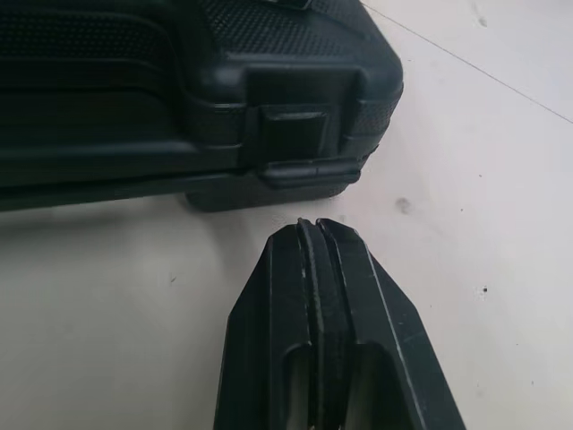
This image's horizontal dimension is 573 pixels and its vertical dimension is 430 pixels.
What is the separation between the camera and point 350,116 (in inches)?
4.00

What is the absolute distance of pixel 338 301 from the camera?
0.204ft

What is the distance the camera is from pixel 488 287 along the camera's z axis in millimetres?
139

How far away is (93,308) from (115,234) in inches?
0.91

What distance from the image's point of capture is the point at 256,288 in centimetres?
6.7

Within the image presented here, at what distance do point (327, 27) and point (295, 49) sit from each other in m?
0.02

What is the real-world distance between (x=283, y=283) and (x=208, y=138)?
4.6 centimetres

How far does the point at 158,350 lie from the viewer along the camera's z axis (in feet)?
0.31

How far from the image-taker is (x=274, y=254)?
7.1 centimetres

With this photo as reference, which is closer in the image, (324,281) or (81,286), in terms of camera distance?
(324,281)

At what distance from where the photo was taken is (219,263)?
11.3 centimetres

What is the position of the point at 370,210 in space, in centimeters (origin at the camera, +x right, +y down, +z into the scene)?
(3.3, -0.2, 14.1)

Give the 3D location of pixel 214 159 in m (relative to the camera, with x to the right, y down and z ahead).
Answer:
(-0.020, -0.015, 0.095)

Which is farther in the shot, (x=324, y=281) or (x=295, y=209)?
(x=295, y=209)

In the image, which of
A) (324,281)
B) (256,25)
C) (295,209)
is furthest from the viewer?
(295,209)

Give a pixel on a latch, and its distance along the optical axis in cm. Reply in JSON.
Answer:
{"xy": [290, 133], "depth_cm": 9.8}

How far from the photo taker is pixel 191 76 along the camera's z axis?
0.08m

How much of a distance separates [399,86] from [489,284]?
0.09 m
